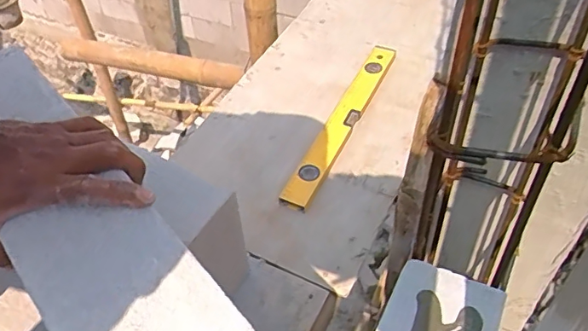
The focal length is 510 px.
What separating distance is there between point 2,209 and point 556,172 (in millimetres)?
614

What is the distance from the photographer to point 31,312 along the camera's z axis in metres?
0.548

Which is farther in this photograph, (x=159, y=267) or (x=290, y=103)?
(x=290, y=103)

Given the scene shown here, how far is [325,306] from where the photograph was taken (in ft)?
2.520

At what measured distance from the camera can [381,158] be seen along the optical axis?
954mm

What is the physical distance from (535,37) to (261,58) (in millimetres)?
725

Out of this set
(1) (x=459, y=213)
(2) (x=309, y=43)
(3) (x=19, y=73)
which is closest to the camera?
(3) (x=19, y=73)

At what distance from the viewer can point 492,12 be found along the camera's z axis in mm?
559

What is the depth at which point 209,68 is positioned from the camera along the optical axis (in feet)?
4.335

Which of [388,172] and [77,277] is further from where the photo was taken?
[388,172]

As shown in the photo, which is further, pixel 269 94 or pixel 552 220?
pixel 269 94

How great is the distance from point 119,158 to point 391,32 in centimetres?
98.9

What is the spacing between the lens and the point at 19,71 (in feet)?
1.623

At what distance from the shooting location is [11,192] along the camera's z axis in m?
0.362

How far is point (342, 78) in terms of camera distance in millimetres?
1112

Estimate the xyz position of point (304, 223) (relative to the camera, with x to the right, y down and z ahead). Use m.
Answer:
(0.018, 0.096, 0.848)

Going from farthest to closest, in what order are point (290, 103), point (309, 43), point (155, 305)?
point (309, 43) → point (290, 103) → point (155, 305)

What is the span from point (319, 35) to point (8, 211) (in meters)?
1.004

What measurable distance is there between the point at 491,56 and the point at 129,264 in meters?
0.457

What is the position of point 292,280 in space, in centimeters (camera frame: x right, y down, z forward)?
(-0.2, 17.8, 79.9)

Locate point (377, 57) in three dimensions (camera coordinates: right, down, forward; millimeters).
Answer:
(187, -240, 1142)

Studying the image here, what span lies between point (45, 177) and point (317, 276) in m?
0.511

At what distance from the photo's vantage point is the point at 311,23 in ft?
4.206
